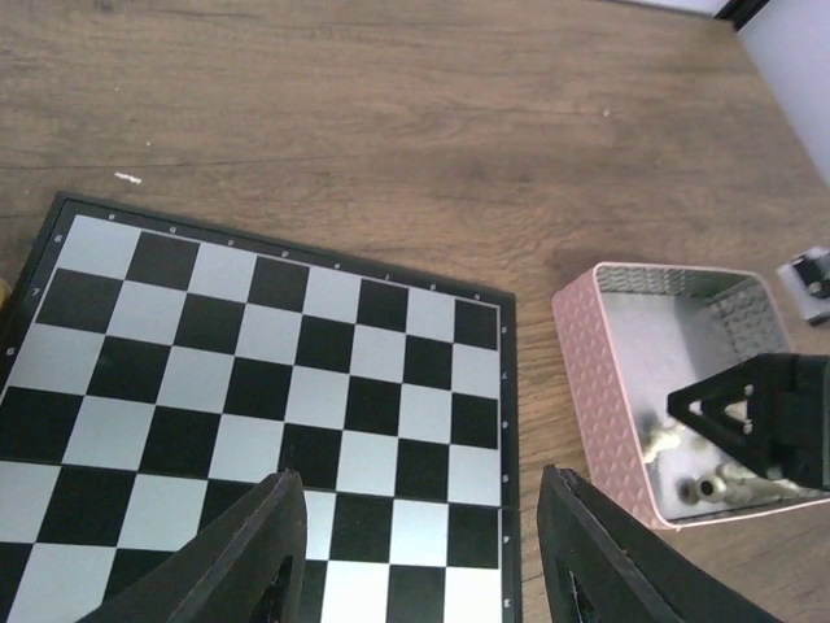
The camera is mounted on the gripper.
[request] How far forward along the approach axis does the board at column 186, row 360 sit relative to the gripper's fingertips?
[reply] 0.157 meters
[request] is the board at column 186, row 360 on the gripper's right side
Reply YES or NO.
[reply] NO
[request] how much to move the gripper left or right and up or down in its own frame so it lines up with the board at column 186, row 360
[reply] left: 0.122 meters, then down: 0.060 meters
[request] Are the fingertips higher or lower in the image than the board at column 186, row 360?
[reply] lower
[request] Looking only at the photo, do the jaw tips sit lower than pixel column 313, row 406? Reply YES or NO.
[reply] YES
